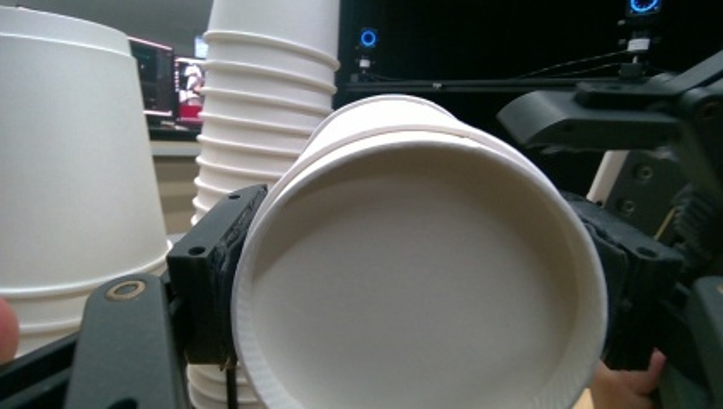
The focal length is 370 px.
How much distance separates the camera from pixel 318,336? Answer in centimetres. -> 7.9 cm
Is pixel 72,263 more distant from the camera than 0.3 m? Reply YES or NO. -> NO
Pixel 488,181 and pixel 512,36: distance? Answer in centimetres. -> 133.0 cm
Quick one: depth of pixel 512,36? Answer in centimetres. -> 119.4 cm
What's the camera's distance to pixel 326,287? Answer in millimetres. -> 77 mm
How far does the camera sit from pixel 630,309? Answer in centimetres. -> 7.3 cm
